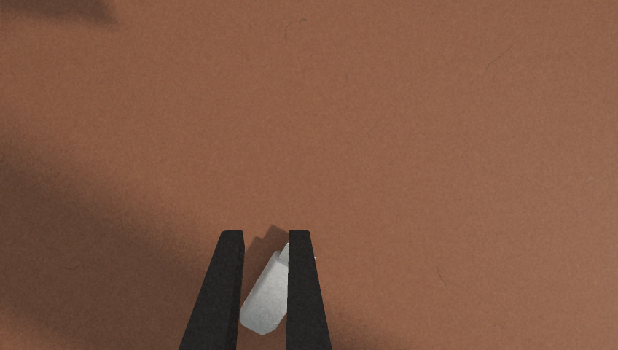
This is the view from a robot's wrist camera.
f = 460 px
When the surface at (381, 13) and the plug at (268, 295) are compared by distance to the camera, the closer is the surface at (381, 13).
When the surface at (505, 129) and the surface at (361, 272) are compared by distance to the camera, the closer is the surface at (505, 129).
The surface at (8, 39) has a depth from the camera of 18.3 centimetres.
The surface at (238, 200) is at a depth of 19.8 centimetres.
Measured point to point, the surface at (238, 200) and the plug at (268, 295) are 4.4 centimetres apart.
The surface at (338, 201) has a depth from the camera of 19.3 centimetres.
From where the picture was taken, the surface at (542, 229) is about 18.8 centimetres away.
